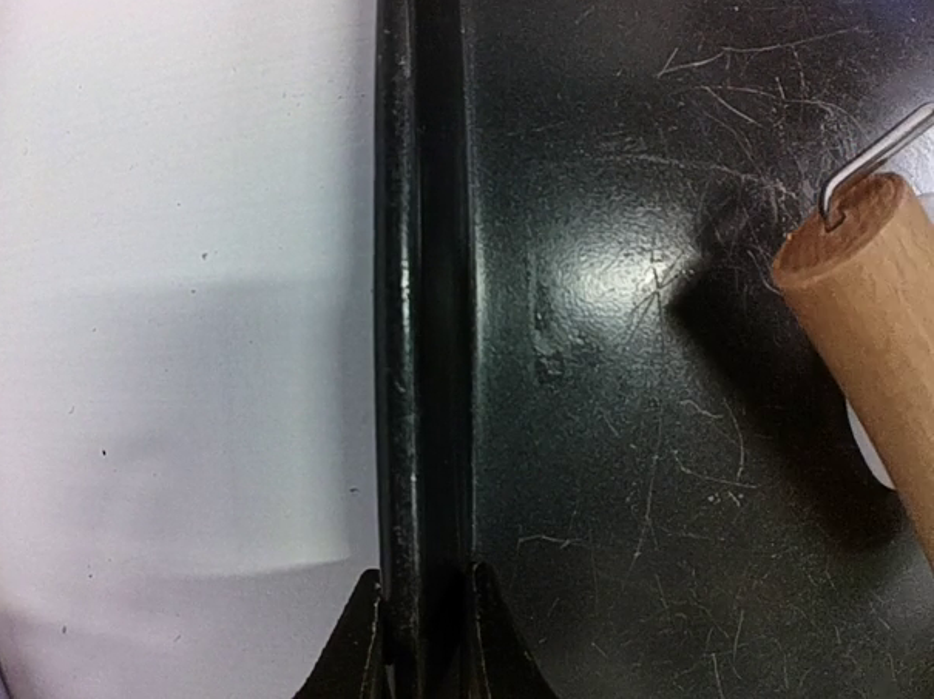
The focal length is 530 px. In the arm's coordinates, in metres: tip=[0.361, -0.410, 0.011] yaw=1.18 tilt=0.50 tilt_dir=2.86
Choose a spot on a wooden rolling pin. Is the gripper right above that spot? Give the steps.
Wooden rolling pin: pixel (857, 281)
Where the gripper would land: (425, 583)
Offset right in the picture ≈ 0.066 m
Offset up in the picture ≈ 0.056 m
Picture right, in the arm's axes = (cos(yaw), sin(yaw)) = (cos(1.18), sin(1.18)) = (0.381, 0.925)
Picture up, in the arm's axes = (-sin(yaw), cos(yaw)) = (-0.925, 0.381)
Move = offset right * picture right + offset up * picture up = 0.066 * (0.381, 0.925) + 0.056 * (-0.925, 0.381) = (-0.027, 0.082) m
New position = tip + move = (0.361, -0.410) + (-0.027, 0.082) = (0.334, -0.328) m
Length of the move = sqrt((-0.027)^2 + 0.082^2) = 0.086 m
Lined up (within 0.02 m)? 0.086 >= 0.02, so no
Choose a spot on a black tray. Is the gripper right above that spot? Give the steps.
Black tray: pixel (613, 428)
Where the gripper would land: (425, 583)
Offset right in the picture ≈ 0.036 m
Offset up in the picture ≈ 0.032 m
Picture right, in the arm's axes = (cos(yaw), sin(yaw)) = (cos(1.18), sin(1.18)) = (0.381, 0.925)
Picture up, in the arm's axes = (-sin(yaw), cos(yaw)) = (-0.925, 0.381)
Move = offset right * picture right + offset up * picture up = 0.036 * (0.381, 0.925) + 0.032 * (-0.925, 0.381) = (-0.016, 0.045) m
New position = tip + move = (0.361, -0.410) + (-0.016, 0.045) = (0.345, -0.365) m
Length of the move = sqrt((-0.016)^2 + 0.045^2) = 0.048 m
Lined up (within 0.02 m)? 0.048 >= 0.02, so no
